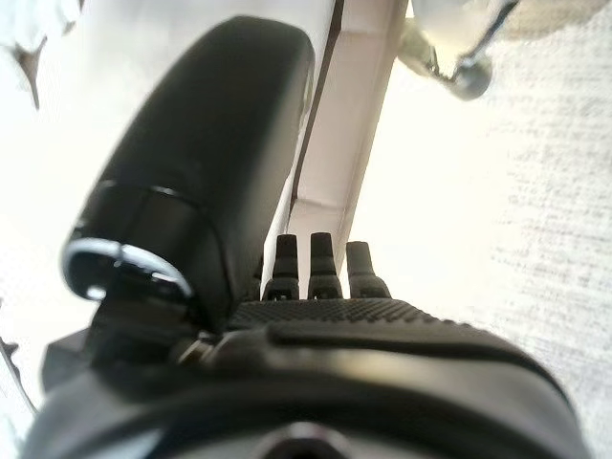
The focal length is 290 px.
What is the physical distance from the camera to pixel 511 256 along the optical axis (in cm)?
50.2

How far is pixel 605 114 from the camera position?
16.51 inches

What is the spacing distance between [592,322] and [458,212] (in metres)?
0.27

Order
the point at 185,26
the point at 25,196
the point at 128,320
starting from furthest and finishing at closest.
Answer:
the point at 25,196 → the point at 185,26 → the point at 128,320

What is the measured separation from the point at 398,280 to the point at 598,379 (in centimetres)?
34.6

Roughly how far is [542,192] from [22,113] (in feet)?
2.50

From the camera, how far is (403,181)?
560 millimetres

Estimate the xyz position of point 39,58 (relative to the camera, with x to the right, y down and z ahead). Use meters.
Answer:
(-0.265, -0.185, 0.314)

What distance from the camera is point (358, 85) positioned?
1.335 feet

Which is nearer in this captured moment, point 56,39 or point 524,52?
point 56,39

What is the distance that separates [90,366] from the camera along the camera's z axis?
5.5cm

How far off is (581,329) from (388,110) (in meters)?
0.49

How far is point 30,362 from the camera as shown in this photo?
21.11 inches

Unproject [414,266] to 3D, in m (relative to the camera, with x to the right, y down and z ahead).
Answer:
(0.263, 0.077, 0.576)

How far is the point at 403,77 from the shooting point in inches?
21.01

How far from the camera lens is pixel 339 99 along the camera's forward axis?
41.6cm

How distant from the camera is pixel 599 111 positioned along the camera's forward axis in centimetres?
42.2

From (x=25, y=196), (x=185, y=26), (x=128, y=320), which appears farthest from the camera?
(x=25, y=196)

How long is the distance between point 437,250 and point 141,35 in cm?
56.3

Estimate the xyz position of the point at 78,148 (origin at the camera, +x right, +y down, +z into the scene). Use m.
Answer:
(-0.253, -0.098, 0.361)

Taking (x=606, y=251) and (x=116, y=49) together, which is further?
(x=606, y=251)

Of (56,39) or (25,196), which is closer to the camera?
(56,39)

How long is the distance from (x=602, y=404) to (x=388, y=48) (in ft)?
2.21
